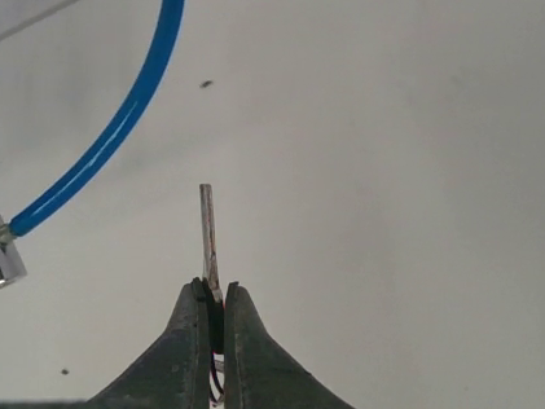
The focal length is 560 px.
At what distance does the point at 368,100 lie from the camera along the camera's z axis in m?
0.402

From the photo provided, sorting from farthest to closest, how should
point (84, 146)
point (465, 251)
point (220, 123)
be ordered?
point (84, 146) > point (220, 123) > point (465, 251)

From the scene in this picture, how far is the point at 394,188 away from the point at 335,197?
39mm

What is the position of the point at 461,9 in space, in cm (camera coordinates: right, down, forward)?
(12.9, -13.3, 40.1)

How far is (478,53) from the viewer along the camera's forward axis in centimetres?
38.3

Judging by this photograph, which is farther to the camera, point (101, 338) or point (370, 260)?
point (101, 338)

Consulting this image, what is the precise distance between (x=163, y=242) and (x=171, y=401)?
359 millimetres

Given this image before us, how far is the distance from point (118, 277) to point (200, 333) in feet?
1.132

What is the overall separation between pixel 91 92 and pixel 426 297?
1.210 ft

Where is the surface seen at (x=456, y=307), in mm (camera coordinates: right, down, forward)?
(104, 59, 324)

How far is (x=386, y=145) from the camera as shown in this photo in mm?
382

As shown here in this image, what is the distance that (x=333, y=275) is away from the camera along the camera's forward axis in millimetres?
361

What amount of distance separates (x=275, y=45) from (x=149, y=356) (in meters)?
0.396

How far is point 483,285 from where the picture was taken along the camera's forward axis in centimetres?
32.3

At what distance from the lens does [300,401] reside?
0.248ft

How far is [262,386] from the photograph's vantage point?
81 millimetres

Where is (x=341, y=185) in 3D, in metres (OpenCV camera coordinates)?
(0.045, -0.012, 0.384)

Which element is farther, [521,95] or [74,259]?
[74,259]

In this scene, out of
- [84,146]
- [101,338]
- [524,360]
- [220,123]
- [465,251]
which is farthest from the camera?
[84,146]

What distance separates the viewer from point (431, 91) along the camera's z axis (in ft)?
1.263

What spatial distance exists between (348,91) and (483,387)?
0.713 feet

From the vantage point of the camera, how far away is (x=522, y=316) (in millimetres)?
309
